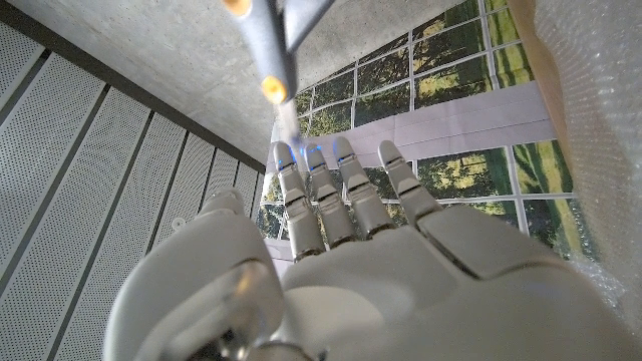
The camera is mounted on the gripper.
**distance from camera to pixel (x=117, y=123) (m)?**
1.128m

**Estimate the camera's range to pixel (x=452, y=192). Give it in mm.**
542mm

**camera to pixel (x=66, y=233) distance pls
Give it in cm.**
92.5cm

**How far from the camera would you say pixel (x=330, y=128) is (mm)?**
843mm

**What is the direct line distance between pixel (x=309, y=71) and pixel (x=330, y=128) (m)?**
0.330m

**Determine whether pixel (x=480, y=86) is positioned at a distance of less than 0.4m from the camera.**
no

